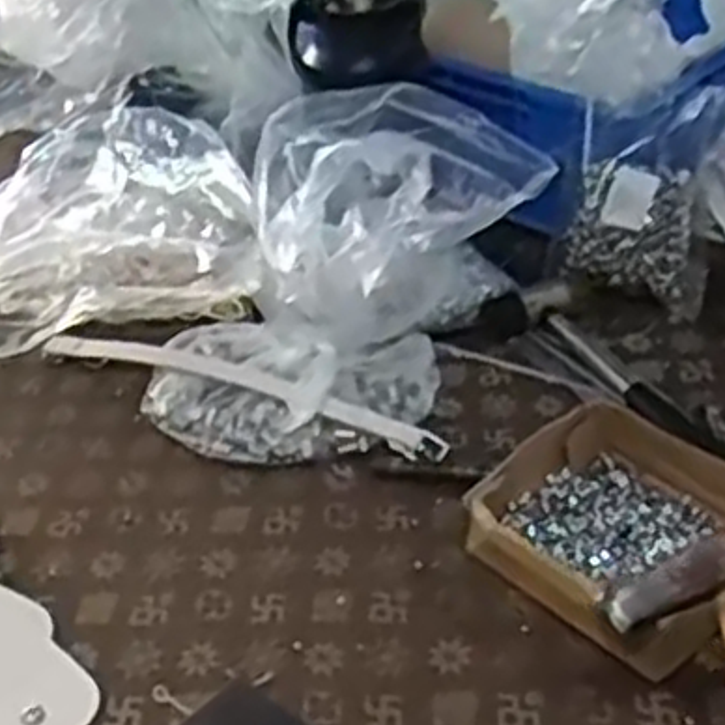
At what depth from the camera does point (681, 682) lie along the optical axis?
0.585 m

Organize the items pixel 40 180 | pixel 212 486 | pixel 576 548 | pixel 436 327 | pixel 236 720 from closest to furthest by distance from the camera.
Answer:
1. pixel 236 720
2. pixel 576 548
3. pixel 212 486
4. pixel 436 327
5. pixel 40 180

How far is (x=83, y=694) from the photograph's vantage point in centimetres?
60.8

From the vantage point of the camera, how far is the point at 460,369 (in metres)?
0.799

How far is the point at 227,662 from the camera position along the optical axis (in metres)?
0.622

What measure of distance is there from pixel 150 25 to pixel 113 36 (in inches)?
1.51

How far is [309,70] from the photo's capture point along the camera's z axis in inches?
32.81

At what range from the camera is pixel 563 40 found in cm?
85.8

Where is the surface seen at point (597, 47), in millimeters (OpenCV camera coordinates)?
(159, -214, 807)

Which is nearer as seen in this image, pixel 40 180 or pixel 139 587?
pixel 139 587

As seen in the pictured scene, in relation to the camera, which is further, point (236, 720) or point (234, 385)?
point (234, 385)

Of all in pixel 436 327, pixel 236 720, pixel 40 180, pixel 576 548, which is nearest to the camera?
pixel 236 720

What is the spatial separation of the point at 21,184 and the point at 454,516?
443 millimetres

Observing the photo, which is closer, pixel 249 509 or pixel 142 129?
pixel 249 509

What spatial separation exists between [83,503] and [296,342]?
17.1 cm

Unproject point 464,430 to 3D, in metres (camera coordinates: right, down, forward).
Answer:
(0.063, 0.042, 0.745)

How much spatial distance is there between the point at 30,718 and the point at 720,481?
387mm

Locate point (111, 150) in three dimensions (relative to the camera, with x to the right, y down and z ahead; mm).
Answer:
(-195, -164, 912)

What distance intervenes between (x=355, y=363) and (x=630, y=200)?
22.1cm

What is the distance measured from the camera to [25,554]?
0.695m

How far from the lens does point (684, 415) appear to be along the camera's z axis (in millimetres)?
743

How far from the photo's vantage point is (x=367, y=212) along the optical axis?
2.734 ft

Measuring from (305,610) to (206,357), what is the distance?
210mm
